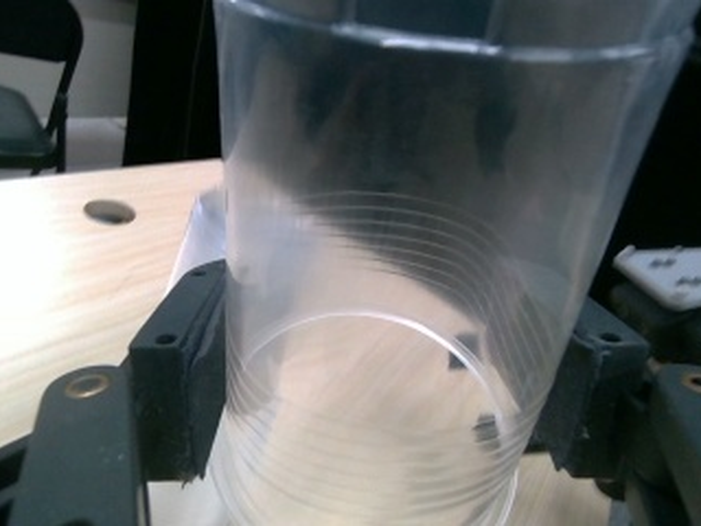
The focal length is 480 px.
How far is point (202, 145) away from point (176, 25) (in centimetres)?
36.9

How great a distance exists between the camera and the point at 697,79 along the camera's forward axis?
0.931 metres

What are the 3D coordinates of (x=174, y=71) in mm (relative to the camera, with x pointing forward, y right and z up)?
(1360, -518, 562)

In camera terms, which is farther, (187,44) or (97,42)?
(97,42)

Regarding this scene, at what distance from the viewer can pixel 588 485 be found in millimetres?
407

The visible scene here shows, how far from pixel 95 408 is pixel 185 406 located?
0.046 feet

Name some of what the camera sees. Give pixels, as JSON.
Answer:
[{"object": "cup", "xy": [404, 272]}]

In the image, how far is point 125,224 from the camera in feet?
1.525

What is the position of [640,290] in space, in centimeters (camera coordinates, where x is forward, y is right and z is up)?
(27.7, 16.3, -1.5)

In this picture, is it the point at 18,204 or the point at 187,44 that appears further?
the point at 187,44

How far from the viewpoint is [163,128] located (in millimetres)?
1450

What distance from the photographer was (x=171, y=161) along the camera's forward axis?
1540 mm

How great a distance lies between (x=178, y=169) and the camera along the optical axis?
61.1 cm

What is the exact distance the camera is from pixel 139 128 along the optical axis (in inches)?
55.07

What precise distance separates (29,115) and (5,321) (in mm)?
1000

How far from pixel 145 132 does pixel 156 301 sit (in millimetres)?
1213

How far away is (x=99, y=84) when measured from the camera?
158.0 centimetres
